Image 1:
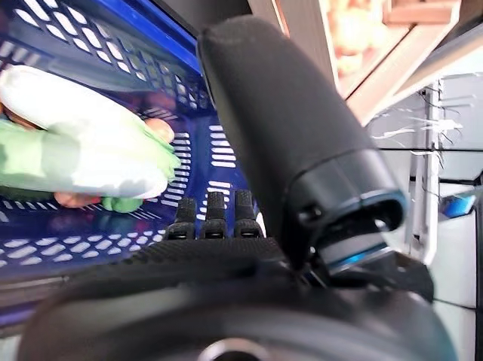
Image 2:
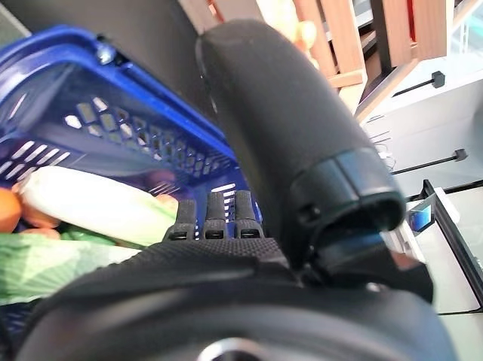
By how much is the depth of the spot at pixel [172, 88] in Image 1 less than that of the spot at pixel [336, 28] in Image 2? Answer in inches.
7.5 inches.
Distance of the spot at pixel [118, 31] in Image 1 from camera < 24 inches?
Yes.
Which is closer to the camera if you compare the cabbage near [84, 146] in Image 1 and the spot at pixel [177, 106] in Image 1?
The cabbage near [84, 146] in Image 1.
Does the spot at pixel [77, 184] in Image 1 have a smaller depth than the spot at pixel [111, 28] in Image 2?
Yes.
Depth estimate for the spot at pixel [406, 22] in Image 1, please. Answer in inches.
18.9 inches.
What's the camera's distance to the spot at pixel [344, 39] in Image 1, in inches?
13.4 inches.
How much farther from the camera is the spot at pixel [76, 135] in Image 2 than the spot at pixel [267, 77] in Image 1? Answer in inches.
9.6 inches.
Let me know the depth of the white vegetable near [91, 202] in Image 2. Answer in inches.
13.9 inches.
